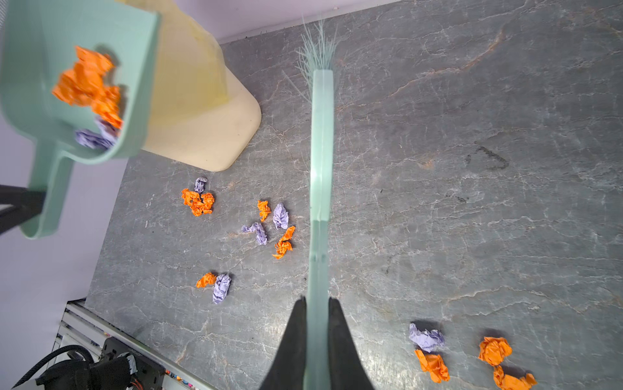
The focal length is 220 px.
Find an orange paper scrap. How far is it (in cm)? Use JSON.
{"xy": [496, 348], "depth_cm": 25.1}
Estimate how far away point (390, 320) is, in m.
0.31
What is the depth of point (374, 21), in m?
0.43
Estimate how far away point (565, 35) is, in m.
0.30
